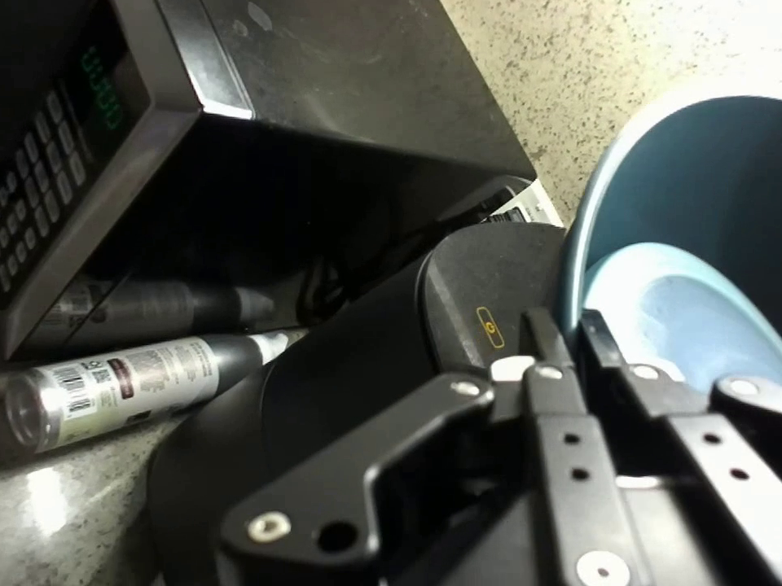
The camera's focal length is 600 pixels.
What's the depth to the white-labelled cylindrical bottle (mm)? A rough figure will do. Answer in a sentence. The distance from the camera to the white-labelled cylindrical bottle comes out to 408 millimetres.
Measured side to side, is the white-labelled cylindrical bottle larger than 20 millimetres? yes
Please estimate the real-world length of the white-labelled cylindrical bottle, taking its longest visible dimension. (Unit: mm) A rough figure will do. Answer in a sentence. The longest side of the white-labelled cylindrical bottle is approximately 219 millimetres.
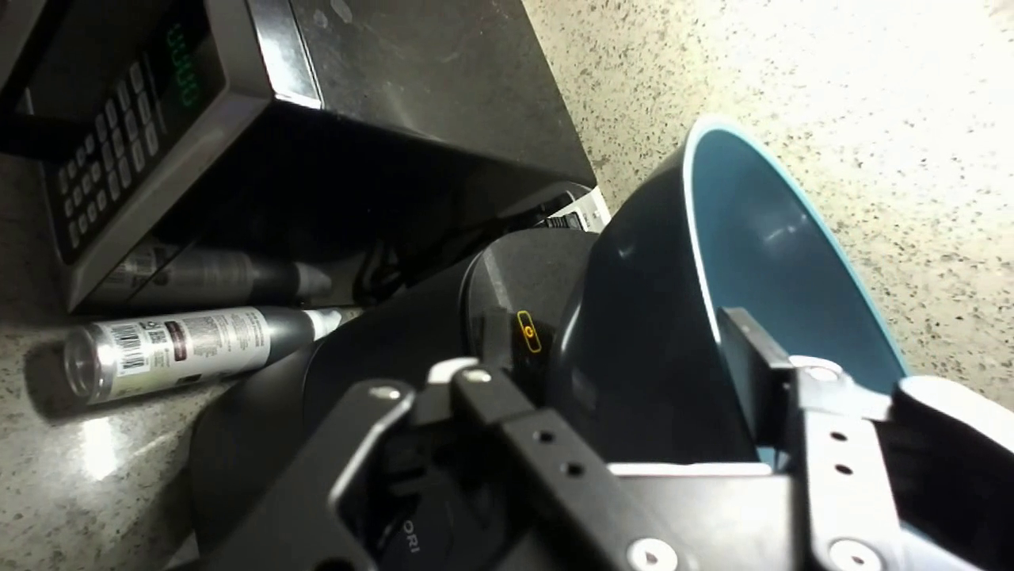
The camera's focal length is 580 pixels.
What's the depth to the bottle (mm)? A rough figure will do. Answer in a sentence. The distance from the camera to the bottle comes out to 409 millimetres.
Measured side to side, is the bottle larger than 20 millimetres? yes
